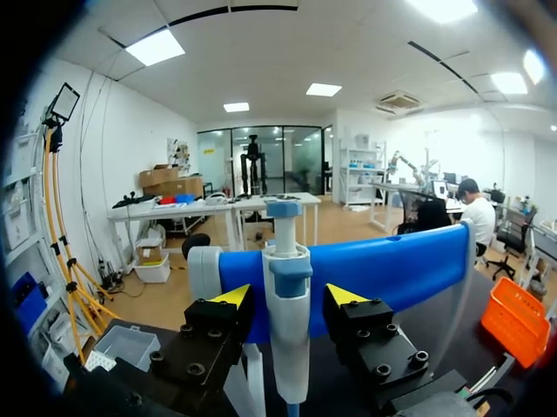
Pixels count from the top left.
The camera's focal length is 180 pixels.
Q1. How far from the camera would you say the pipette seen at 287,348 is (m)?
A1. 0.087 meters

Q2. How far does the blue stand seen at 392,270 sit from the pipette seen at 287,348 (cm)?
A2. 9.4 centimeters

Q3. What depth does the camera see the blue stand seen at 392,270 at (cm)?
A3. 12.1 centimeters

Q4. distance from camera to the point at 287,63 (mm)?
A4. 2027 millimeters

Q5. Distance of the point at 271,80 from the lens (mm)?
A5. 2611 millimeters

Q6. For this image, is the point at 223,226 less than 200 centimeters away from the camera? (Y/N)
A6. N

